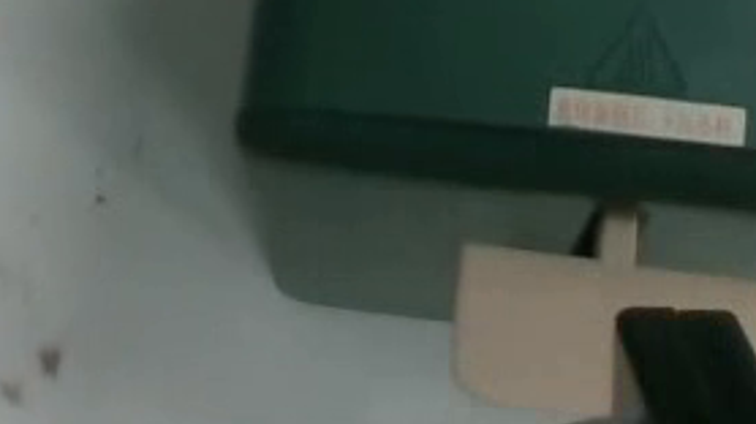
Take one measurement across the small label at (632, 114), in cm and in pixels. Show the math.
True size ≈ 2.9 cm
Opposite edges: (551, 106), (743, 127)
Size in pixels = √((743 − 551)² + (127 − 106)²) = 193 px
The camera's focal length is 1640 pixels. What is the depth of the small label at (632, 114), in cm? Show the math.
Depth = focal length × true size / size in pixels = 1640 × 2.9 / 193 = 24.6 cm
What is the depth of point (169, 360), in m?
0.398
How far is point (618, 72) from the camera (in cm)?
25.4
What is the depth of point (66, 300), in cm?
40.2
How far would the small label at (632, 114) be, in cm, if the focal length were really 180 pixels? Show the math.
Depth = focal length × true size / size in pixels = 180 × 2.9 / 193 = 2.7 cm
